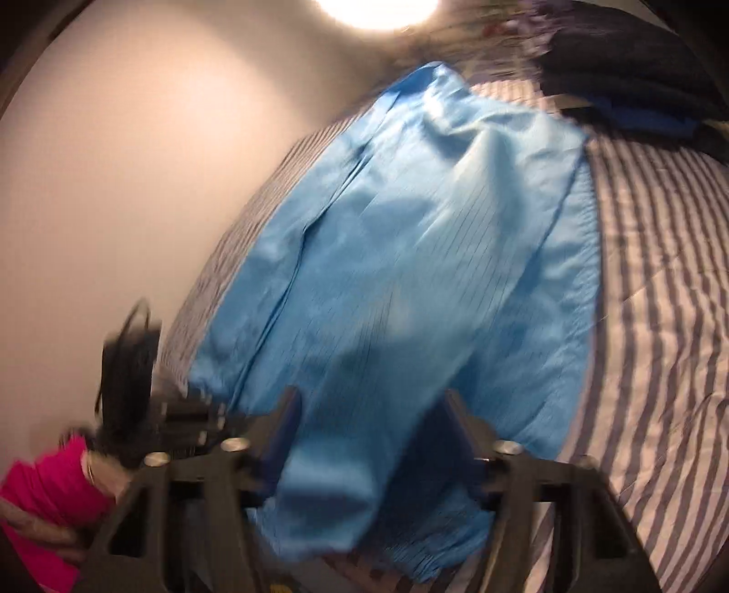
### Depth to pixel (329, 150), please. In cm, please. No need to be exact. Number only.
51

### What's the front-to-back distance from pixel (479, 443) to pixel (387, 108), relative to the camera, in cm? No need to be exact. Number only.
42

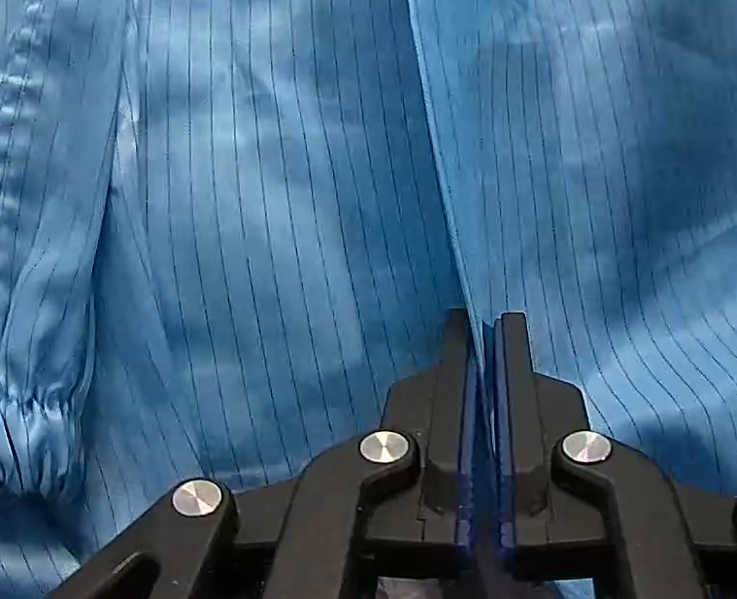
### Depth to pixel (707, 402), please. In cm, please. No need to be exact. Number only.
12

